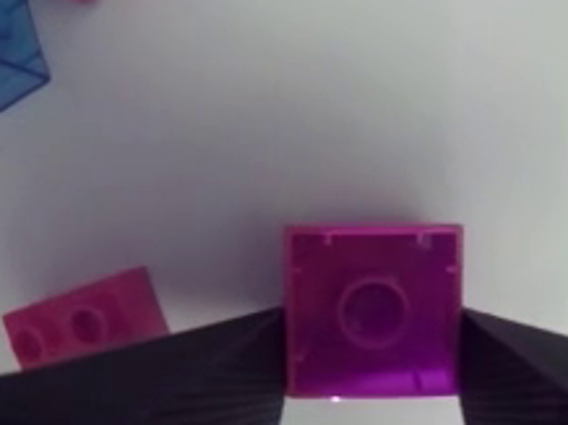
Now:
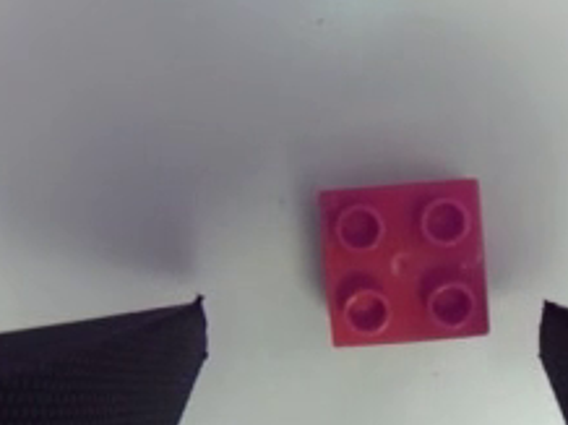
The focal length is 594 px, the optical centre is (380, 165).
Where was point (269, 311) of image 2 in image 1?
hidden
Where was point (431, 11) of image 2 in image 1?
[78, 110]
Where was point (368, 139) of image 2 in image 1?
[57, 247]
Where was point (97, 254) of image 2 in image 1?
out of view
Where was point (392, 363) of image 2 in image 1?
out of view
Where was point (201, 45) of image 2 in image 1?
out of view
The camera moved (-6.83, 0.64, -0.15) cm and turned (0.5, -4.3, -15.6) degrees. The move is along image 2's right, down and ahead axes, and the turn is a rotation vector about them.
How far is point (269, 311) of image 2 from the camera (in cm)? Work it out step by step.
Match in image 1: hidden, so can't triangulate
Depth by eye ≈ 13.4 cm
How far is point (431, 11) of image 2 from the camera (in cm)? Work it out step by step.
Match in image 1: (78, 110)
Lens distortion: too large to triangulate
Depth by eye ≈ 13.5 cm
